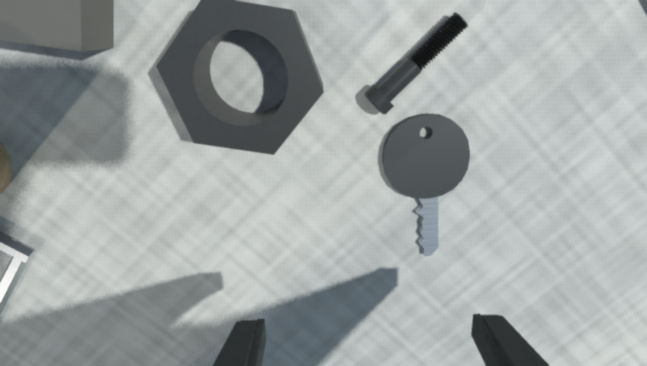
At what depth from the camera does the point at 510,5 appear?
13.8 centimetres

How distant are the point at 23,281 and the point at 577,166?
0.194 meters

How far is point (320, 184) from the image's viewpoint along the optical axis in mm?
155

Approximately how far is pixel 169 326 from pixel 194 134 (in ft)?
0.269

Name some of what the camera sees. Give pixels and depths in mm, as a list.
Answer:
- key (426, 166): 150 mm
- bolt (415, 64): 136 mm
- nut (200, 90): 129 mm

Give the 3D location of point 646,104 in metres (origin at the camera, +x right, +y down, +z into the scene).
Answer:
(0.102, -0.025, 0.148)

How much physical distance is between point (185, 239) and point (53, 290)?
0.172 ft

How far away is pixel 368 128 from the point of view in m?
0.150

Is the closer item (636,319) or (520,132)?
(520,132)

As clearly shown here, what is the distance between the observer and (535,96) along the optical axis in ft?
0.482

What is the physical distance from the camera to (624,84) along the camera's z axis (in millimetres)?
146

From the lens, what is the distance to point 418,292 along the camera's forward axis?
16.9cm

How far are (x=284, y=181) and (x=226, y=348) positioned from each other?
62 millimetres

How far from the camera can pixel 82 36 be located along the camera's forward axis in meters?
0.121

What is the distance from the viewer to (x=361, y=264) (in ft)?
0.542

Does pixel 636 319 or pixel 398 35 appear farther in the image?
pixel 636 319

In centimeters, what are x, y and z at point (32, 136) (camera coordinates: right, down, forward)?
(-9.2, -1.5, 14.9)
